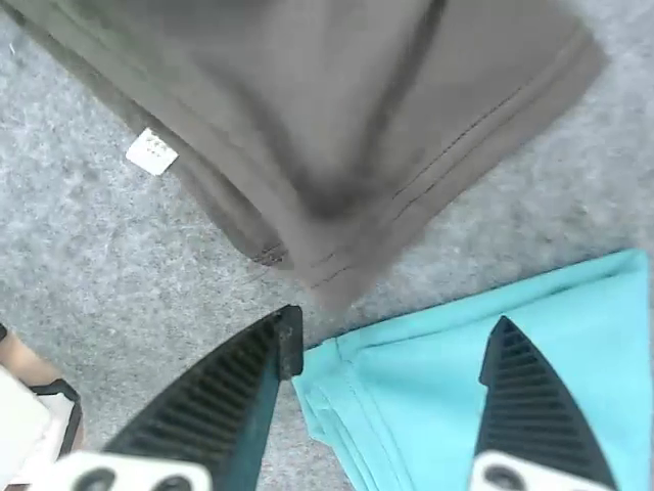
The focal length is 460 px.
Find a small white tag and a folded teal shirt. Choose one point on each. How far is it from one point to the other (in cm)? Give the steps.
Small white tag: pixel (151, 152), depth ~ 19.5 cm
Folded teal shirt: pixel (460, 369), depth ~ 21.4 cm
Difference in the image plane ~ 16.6 cm
Depth difference = 21.4 - 19.5 = 1.9 cm
Straight-line distance = sqrt(difference in the image plane**2 + depth difference**2) = sqrt(16.6**2 + 1.9**2) = 16.7 cm
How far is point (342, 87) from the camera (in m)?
0.18
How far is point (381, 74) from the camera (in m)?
0.18
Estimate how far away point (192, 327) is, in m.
0.23
